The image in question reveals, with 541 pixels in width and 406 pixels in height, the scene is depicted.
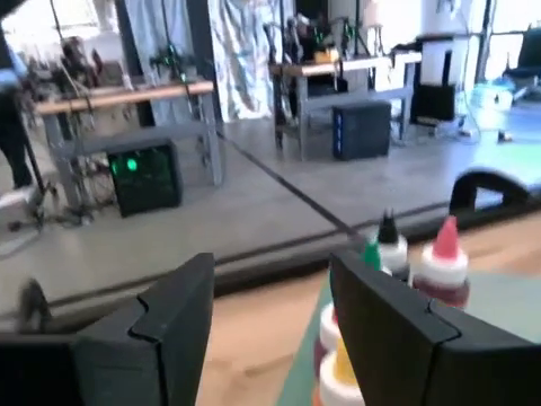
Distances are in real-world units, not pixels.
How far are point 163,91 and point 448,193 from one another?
6.861 ft

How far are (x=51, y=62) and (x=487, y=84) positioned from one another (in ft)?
15.68

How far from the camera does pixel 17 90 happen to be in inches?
96.67

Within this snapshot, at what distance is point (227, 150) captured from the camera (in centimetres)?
396.7

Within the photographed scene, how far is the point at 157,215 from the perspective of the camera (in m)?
2.58

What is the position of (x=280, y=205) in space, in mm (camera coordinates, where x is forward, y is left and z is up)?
(2602, -62, -21)

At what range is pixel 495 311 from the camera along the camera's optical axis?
12.09 inches

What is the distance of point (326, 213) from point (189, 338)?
2398 mm

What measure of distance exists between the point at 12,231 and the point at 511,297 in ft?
9.82

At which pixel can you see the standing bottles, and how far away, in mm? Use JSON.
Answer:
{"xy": [431, 259], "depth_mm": 245}

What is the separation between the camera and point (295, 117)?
353.9cm

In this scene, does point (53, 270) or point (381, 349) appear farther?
point (53, 270)

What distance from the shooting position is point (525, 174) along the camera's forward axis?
9.033ft

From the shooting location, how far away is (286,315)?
0.35 meters

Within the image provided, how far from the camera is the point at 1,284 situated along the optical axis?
6.208 ft

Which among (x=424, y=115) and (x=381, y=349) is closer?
(x=381, y=349)

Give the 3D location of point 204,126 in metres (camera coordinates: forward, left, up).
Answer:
(2.918, 0.536, 0.612)

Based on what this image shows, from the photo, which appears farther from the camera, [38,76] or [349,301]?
[38,76]
